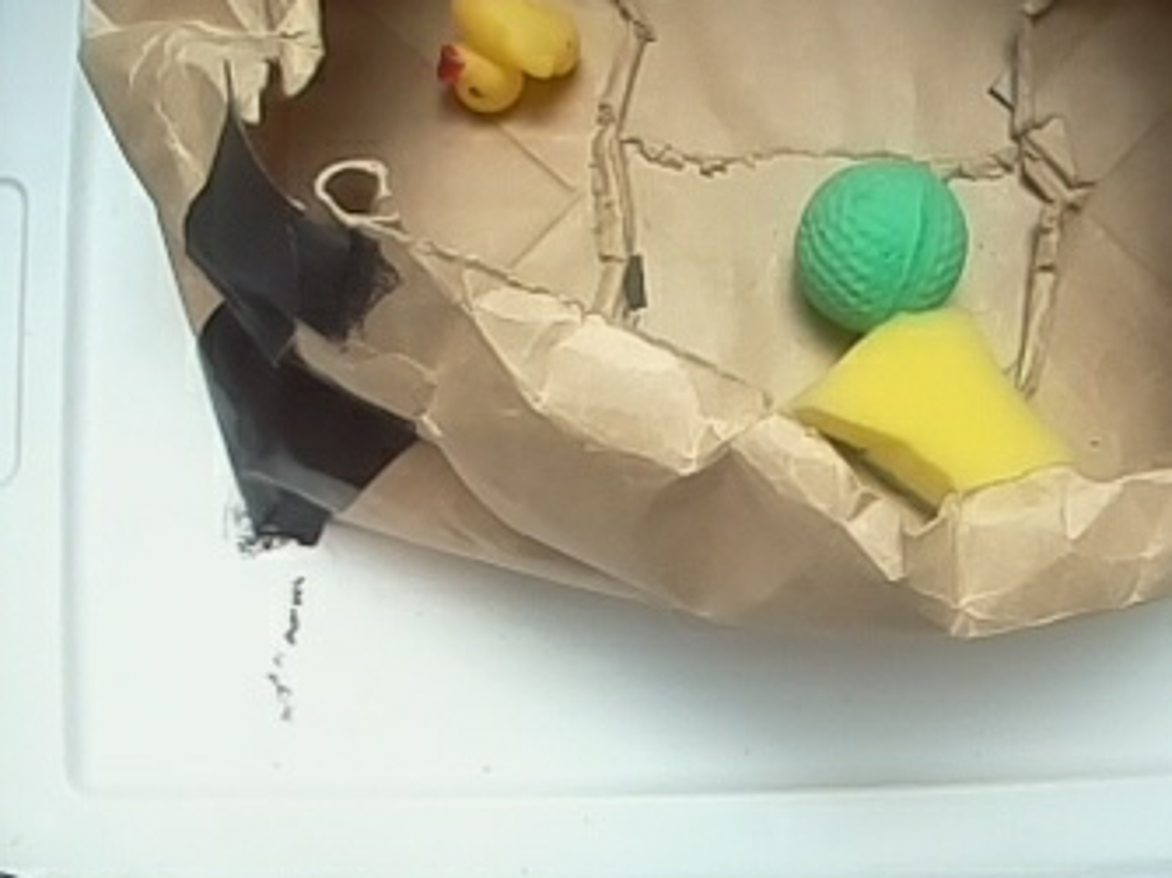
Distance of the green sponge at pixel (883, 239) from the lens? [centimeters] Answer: 26.5 centimeters
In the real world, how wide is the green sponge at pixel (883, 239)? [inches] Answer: 1.6 inches
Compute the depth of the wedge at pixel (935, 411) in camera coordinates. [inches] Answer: 10.3 inches
